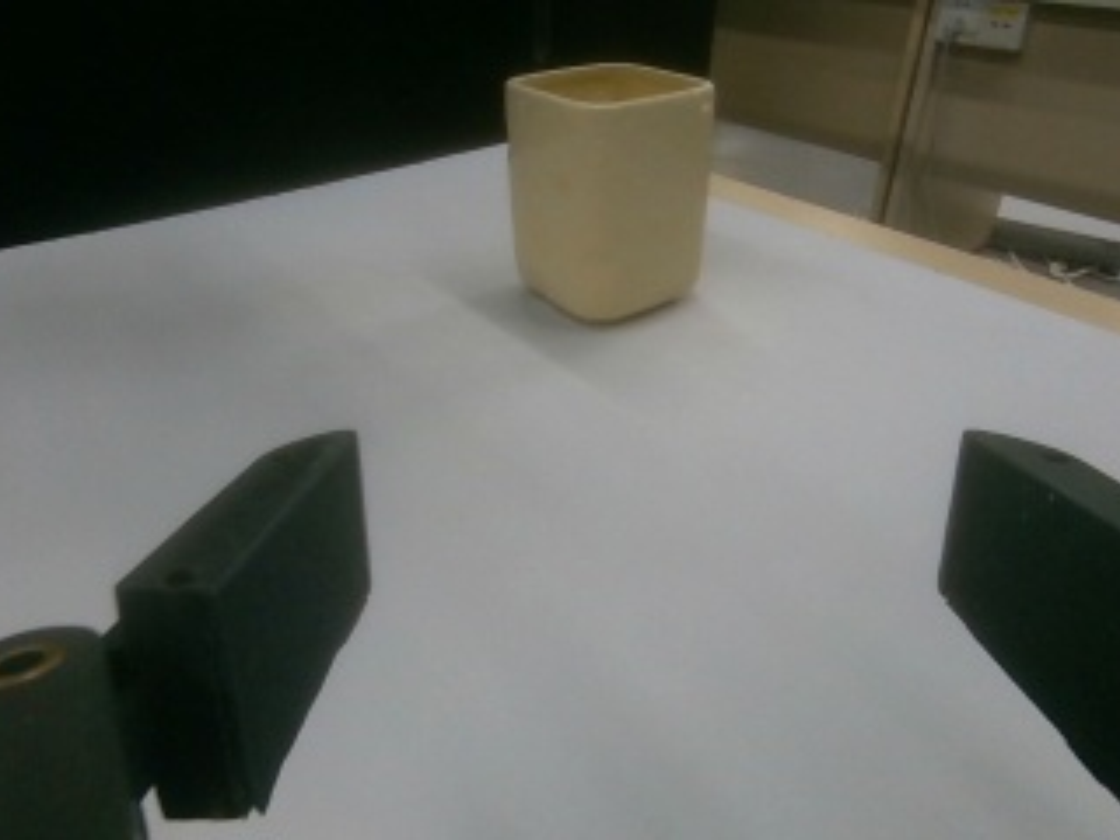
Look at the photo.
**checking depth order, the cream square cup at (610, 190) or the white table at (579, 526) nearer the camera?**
the white table

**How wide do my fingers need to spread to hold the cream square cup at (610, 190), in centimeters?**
around 9.9 centimeters

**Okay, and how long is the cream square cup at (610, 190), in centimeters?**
around 14.3 centimeters

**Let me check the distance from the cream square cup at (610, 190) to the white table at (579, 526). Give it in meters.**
around 0.165 meters

